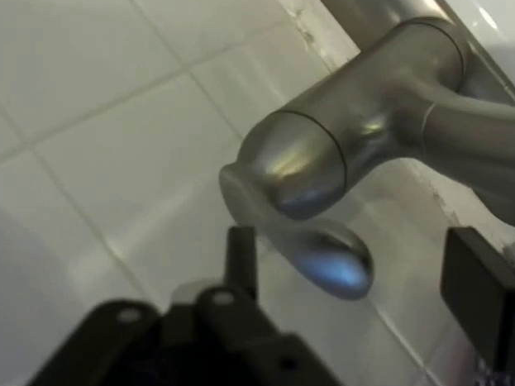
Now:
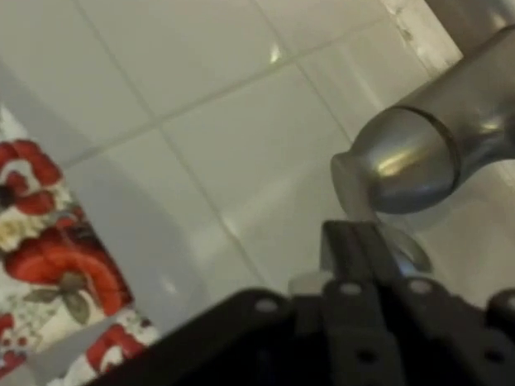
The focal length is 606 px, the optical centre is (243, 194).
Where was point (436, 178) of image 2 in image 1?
[324, 182]
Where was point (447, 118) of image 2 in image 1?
[331, 121]
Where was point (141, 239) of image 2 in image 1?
[11, 272]
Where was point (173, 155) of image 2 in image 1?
[48, 179]
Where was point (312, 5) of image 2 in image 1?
[206, 12]
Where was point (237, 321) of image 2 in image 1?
on the gripper
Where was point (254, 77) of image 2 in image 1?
[141, 89]
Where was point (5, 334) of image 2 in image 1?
out of view
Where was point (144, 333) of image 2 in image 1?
out of view
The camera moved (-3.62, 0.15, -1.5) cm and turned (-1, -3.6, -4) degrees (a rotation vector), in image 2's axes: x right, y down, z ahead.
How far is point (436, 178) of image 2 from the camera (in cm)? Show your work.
Match in image 1: (324, 182)
Lens distortion: small
Corrected for the turn = (324, 182) rotated by (1, 3.6, 4) degrees = (364, 178)
Shift in x = 364 - 436 = -72 px
Pixels from centre = 364 - 243 = 121 px
Depth = (focal length · move right - pixels from centre · move ahead) / shift = (606 · (-3.62) - 121 · (-1.5)) / (-72) = (-2193.72 - (-181.5)) / (-72) = -2012.22 / (-72) = 27.9 cm
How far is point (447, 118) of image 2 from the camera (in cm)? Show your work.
Match in image 1: (331, 121)
Lens distortion: small
Corrected for the turn = (331, 121) rotated by (1, 3.6, 4) degrees = (376, 117)
Shift in x = 376 - 447 = -71 px
Pixels from centre = 376 - 243 = 133 px
Depth = (focal length · move right - pixels from centre · move ahead) / shift = (606 · (-3.62) - 133 · (-1.5)) / (-71) = (-2193.72 - (-199.5)) / (-71) = -1994.22 / (-71) = 28.1 cm
